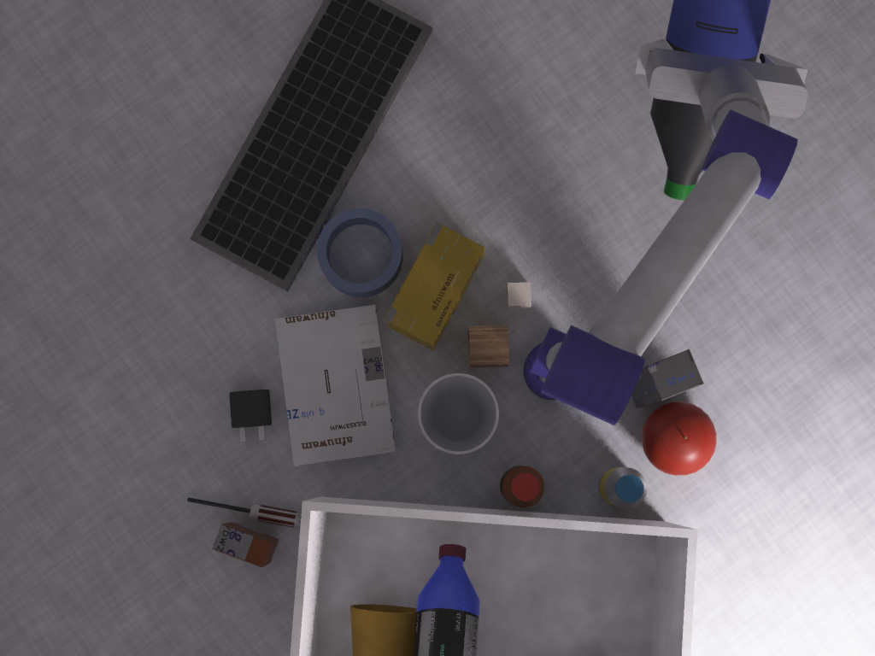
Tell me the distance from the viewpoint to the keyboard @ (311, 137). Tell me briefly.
It's roughly 5.7 ft from the lens.

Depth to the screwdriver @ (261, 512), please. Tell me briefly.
The screwdriver @ (261, 512) sits about 5.5 ft away.

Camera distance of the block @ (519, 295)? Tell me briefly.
The depth is 5.6 ft.

